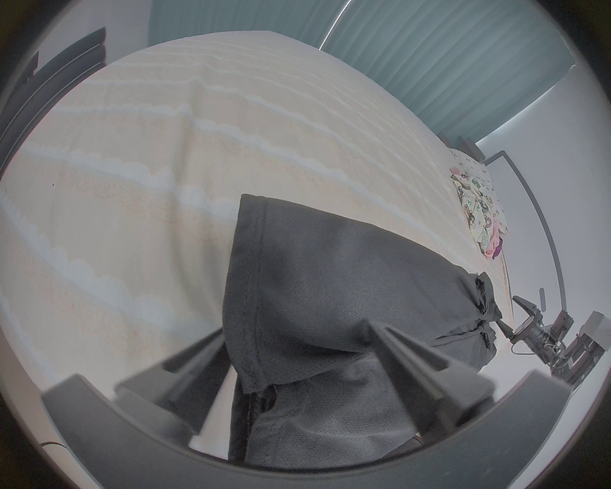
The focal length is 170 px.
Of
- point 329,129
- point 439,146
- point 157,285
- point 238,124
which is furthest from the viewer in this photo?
point 439,146

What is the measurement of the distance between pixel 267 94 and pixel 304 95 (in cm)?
7.1

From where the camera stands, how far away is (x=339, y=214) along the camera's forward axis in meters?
0.15

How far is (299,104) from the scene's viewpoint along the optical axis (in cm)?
19.2

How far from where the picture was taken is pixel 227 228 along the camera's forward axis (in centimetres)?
10.2

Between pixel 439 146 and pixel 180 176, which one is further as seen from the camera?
pixel 439 146

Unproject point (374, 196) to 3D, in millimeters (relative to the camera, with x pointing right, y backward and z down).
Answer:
(82, -183, -57)

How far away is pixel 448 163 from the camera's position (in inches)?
23.88

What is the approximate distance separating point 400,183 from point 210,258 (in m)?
0.27

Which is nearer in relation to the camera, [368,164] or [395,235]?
[395,235]

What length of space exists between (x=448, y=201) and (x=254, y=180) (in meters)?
0.49

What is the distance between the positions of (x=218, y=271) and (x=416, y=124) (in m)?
1.00

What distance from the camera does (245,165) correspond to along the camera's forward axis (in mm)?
122

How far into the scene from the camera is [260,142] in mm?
137

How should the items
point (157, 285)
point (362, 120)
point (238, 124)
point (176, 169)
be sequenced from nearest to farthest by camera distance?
point (157, 285) → point (176, 169) → point (238, 124) → point (362, 120)

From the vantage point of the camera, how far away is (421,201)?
9.66 inches

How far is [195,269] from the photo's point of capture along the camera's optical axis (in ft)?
0.28

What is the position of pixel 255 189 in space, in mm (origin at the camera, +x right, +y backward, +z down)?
(-37, -119, -42)

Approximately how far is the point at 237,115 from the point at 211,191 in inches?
4.09

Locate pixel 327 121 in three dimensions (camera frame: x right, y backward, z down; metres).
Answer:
(0.033, -0.205, -0.179)

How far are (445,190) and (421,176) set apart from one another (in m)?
0.16

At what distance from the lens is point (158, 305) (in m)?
0.07

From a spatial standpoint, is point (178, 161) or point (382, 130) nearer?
point (178, 161)
